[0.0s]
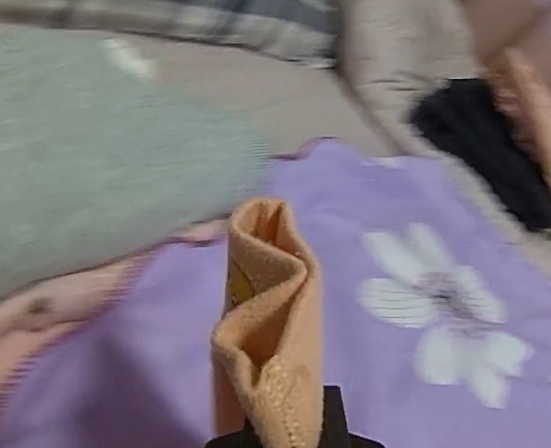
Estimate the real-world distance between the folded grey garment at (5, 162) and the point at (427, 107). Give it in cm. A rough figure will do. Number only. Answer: 60
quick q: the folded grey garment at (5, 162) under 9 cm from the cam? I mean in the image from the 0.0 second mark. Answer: No.
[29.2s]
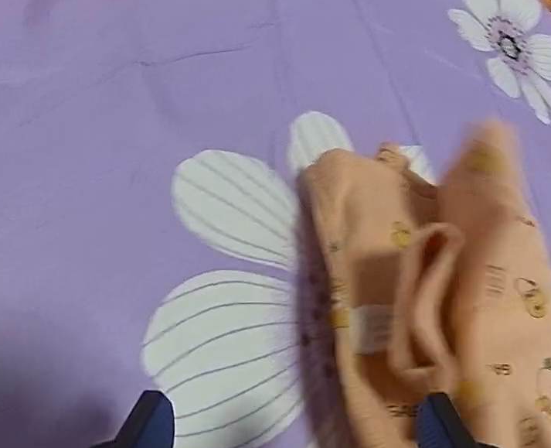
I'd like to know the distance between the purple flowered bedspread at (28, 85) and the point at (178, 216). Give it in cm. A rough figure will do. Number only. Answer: 10
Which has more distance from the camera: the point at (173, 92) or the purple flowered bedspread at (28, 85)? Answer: point at (173, 92)
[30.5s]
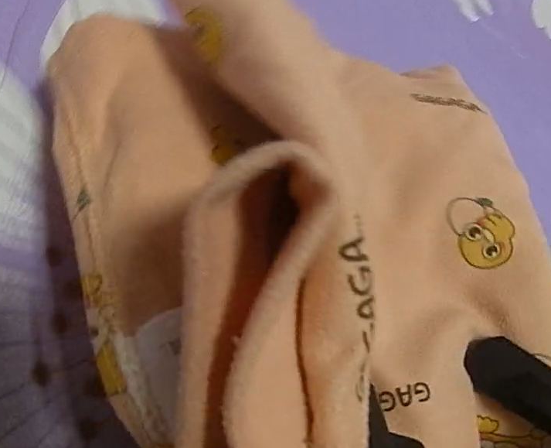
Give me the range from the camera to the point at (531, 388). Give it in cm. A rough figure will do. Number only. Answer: 14
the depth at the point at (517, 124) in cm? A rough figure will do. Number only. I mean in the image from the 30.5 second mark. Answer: 38
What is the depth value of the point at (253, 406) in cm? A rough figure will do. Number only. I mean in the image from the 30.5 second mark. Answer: 7
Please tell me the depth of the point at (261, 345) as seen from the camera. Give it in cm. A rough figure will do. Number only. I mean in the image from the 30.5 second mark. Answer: 7
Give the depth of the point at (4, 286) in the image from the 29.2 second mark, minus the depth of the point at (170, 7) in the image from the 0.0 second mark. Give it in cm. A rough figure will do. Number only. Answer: -26
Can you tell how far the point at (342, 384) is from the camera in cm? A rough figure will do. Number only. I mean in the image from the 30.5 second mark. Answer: 8
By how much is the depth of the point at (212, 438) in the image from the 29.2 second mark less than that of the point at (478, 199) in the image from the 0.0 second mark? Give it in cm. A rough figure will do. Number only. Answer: 46
